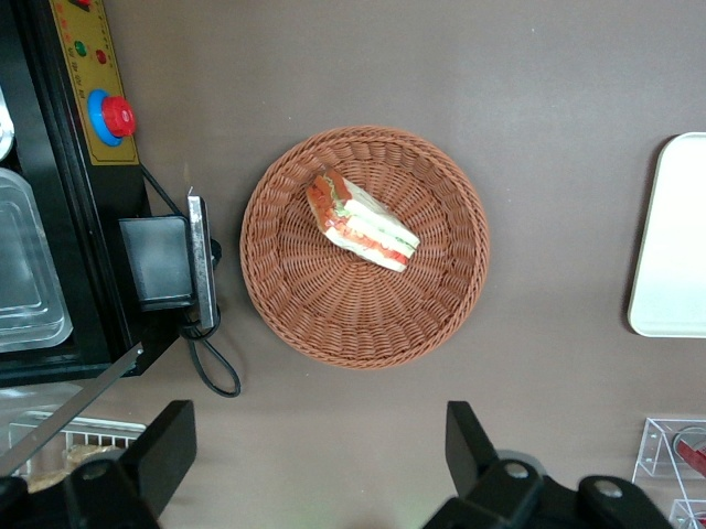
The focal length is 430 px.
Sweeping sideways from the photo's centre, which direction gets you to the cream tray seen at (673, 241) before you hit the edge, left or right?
right

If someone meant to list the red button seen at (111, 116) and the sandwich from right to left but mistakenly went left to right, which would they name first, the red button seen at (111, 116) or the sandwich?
the red button

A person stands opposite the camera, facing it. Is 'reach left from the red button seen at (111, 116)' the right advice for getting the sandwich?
yes

